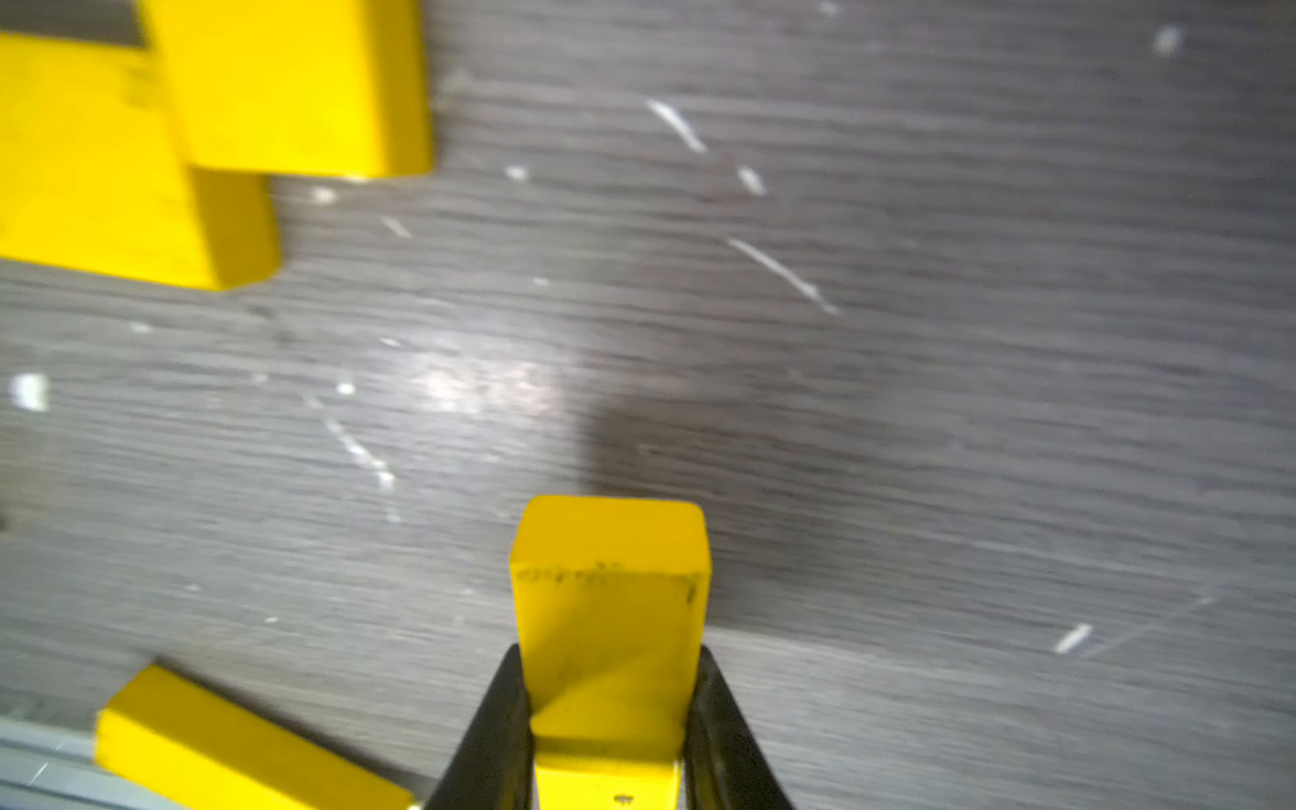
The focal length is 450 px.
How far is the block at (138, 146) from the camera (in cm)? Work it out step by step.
Actual span ≈ 3.1 cm
Opposite edges: (124, 276), (149, 57)
Span in pixels = √((149 − 124)² + (276 − 57)²) = 220 px
Distance from the camera = focal length × actual span ÷ span in pixels = 450 × 3.1 ÷ 220 = 6.3 cm
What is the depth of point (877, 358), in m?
0.075
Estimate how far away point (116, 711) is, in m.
0.128
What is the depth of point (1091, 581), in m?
0.087
